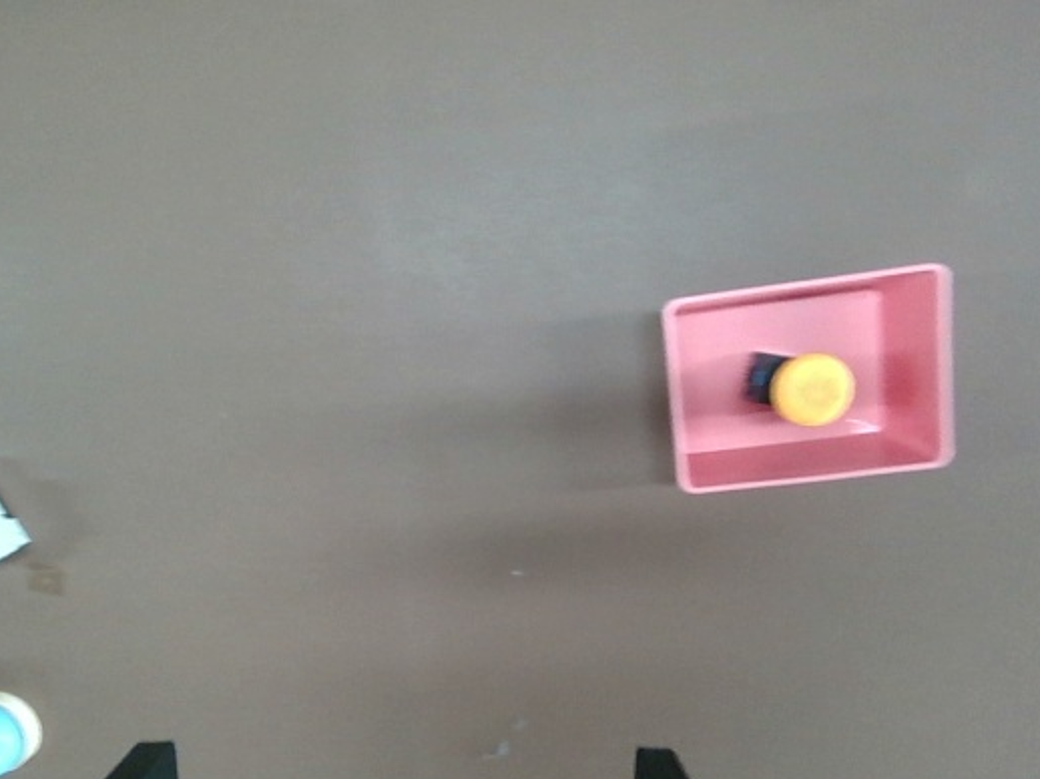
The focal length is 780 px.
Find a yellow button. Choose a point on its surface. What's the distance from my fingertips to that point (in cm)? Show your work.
Where the fingertips would meet: pixel (413, 767), depth ≈ 16.4 cm
Yellow button: pixel (814, 386), depth ≈ 40.6 cm
Forward = object depth − fingertip depth = 40.6 − 16.4 = 24.2 cm
Right of the fingertips ≈ 19.4 cm
Down from the fingertips ≈ -11.1 cm
Straight-line distance = √(forward² + right² + down²) = √(24.2² + 19.4² + (-11.1)²) = 32.9 cm
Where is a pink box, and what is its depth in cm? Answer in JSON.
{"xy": [876, 320], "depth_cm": 47.2}
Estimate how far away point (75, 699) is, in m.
0.603
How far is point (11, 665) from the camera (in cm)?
60.4
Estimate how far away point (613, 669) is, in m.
0.545
